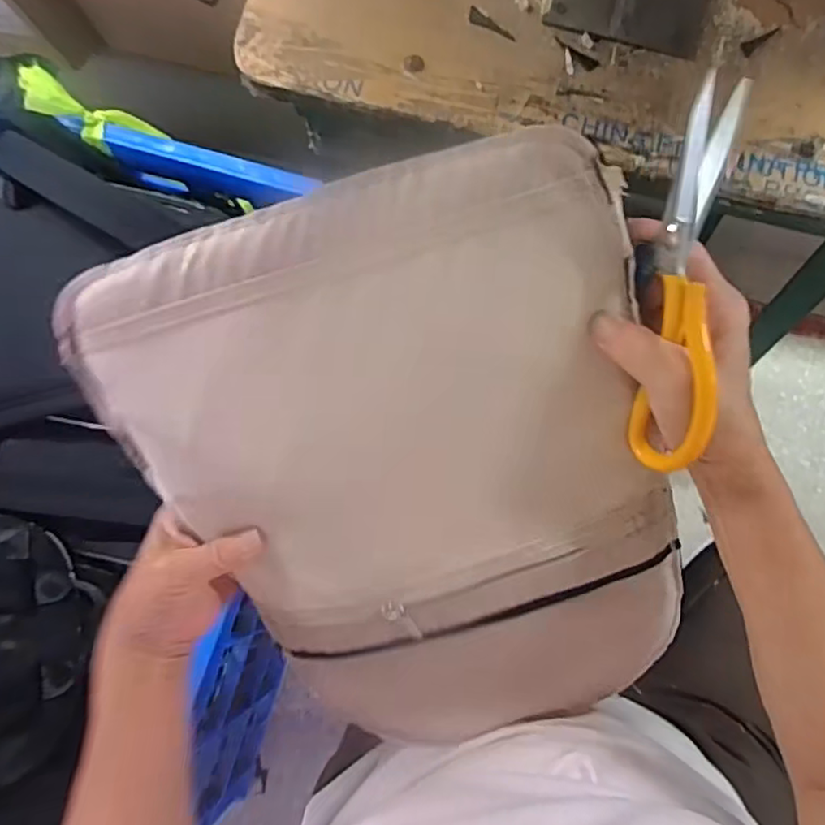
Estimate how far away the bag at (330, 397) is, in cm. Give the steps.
Edge pixels: (59, 358), (621, 204)
Actual size ≈ 35.0 cm
Apparent size = √((621 − 59)² + (358 − 204)²) = 583 px
Focal length ≈ 640 px
Distance = focal length × actual size ÷ apparent size = 640 × 35.0 ÷ 583 = 38.4 cm
